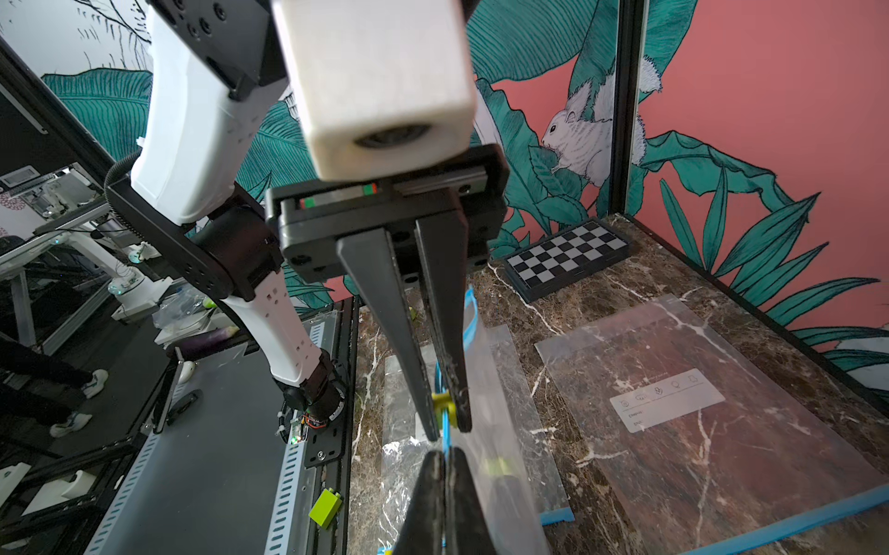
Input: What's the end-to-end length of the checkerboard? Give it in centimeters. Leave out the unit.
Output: 24.6
